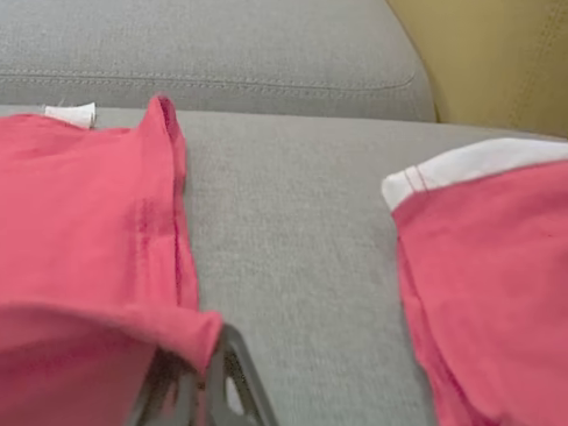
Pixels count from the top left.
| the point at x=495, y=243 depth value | 22 cm |
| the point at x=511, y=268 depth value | 21 cm |
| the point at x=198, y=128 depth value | 34 cm |
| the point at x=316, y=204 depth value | 28 cm |
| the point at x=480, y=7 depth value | 55 cm |
